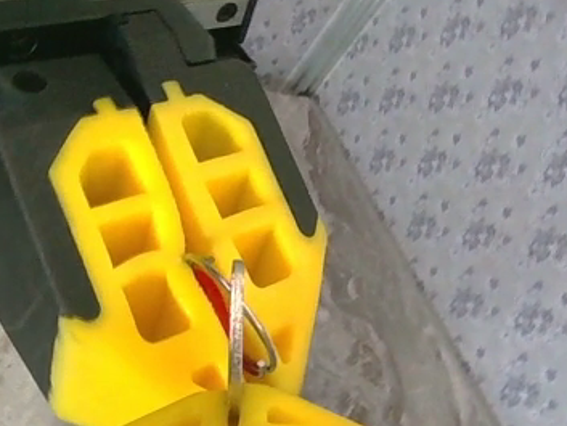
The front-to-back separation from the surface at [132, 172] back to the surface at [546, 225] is 62.9 cm.
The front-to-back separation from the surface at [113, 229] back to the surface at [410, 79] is 78.0 cm.
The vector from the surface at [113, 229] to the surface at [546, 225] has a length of 71.2 cm.
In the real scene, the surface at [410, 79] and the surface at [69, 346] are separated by 83.9 cm, point to point.
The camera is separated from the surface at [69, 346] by 9.6 cm.
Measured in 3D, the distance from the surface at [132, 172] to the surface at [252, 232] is 2.4 cm.
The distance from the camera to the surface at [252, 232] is 11.5 cm.
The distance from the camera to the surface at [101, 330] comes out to 9.5 cm.
